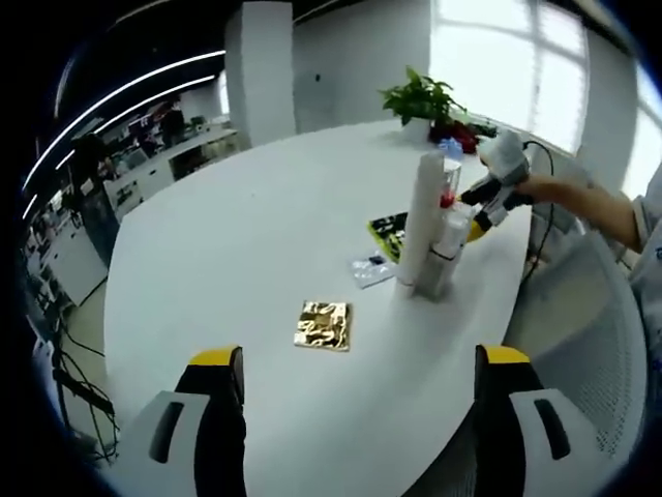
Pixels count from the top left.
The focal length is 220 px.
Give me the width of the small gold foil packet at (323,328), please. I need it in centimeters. 6.3 centimeters wide.
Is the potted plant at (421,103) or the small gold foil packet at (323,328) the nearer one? The small gold foil packet is in front.
